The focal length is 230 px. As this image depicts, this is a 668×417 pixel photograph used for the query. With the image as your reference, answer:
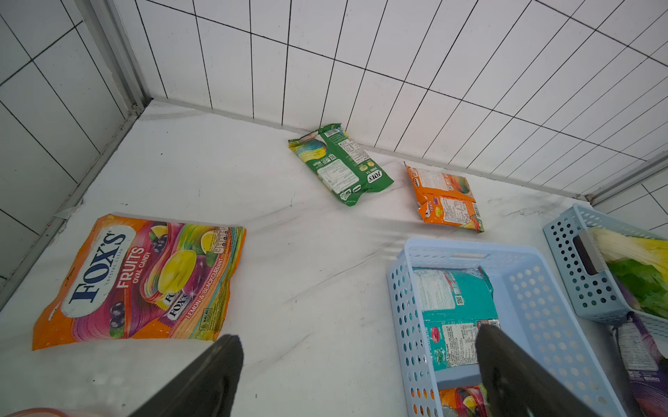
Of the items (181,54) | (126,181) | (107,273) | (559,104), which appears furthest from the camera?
(559,104)

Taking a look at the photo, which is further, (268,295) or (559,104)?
(559,104)

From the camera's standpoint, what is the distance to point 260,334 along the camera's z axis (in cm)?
28.3

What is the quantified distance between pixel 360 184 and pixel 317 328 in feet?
0.768

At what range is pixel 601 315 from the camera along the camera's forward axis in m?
0.416

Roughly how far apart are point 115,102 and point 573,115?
0.868 meters

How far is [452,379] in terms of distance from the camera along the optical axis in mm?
310

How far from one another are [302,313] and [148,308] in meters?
0.168

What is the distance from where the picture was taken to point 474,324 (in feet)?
1.073

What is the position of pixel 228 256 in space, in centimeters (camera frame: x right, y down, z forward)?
(-15.2, 5.6, 30.2)

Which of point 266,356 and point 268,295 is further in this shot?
point 268,295

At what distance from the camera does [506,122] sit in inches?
19.71

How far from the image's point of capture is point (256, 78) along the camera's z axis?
0.418m

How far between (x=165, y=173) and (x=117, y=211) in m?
0.075

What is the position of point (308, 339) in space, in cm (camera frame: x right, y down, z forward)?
(-4.7, 15.3, 29.5)

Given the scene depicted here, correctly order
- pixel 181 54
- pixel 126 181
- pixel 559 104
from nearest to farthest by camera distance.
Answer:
pixel 126 181 < pixel 181 54 < pixel 559 104

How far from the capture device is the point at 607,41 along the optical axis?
1.232 feet

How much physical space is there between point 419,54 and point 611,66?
0.344m

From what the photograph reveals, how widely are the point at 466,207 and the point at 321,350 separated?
14.72 inches

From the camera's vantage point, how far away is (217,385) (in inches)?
3.00

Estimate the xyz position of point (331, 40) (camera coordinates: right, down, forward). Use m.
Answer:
(-0.024, -0.255, 0.376)

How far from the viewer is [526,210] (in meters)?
0.581
